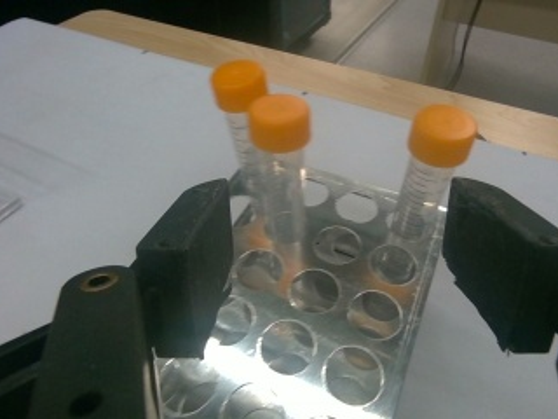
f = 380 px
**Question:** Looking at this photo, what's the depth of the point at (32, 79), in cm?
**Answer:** 40 cm

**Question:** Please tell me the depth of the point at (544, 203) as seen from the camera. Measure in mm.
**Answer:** 258 mm

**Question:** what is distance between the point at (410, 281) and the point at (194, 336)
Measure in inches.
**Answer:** 4 in

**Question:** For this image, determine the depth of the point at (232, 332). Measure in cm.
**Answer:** 12 cm

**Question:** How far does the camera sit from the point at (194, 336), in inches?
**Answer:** 3 in

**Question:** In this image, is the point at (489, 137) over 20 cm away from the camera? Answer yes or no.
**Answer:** Yes

